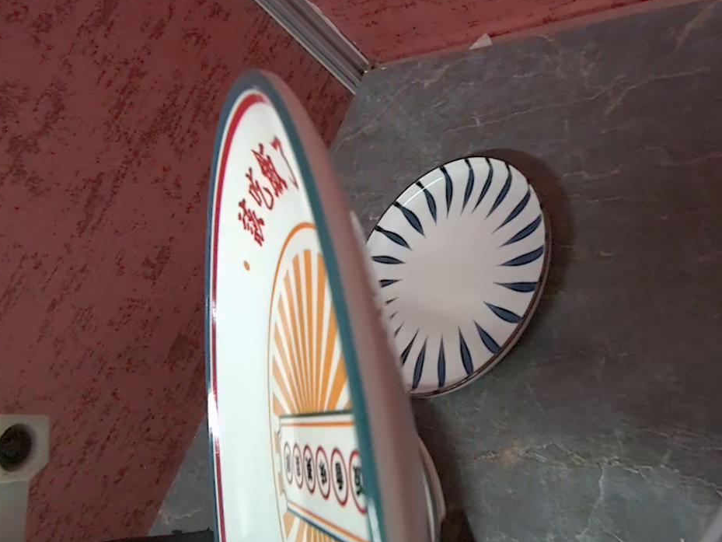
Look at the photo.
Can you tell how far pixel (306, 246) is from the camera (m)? The camera is 0.151 m from pixel (306, 246).
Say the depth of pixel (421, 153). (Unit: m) About 0.541 m from the camera.
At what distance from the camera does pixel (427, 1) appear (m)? 0.565 m, roughly.
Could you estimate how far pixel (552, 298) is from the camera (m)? About 0.363 m from the camera.
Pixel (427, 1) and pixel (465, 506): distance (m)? Roughly 0.478 m in a straight line.
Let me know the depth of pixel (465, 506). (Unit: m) I'd estimate 0.351 m.
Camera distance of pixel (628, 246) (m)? About 0.335 m.
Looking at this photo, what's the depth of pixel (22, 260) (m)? It's 0.558 m away.
